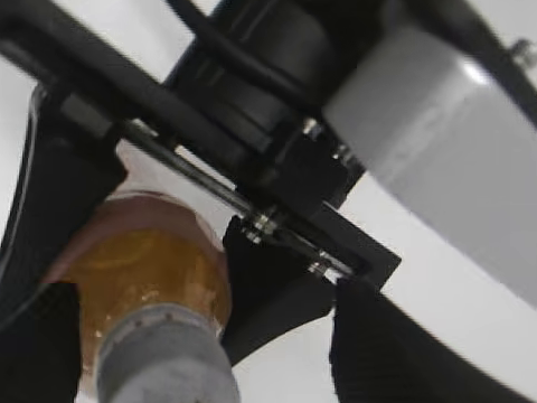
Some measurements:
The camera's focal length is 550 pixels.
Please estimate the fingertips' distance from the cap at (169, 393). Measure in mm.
The distance separating the cap at (169, 393) from the fingertips is 22 millimetres.

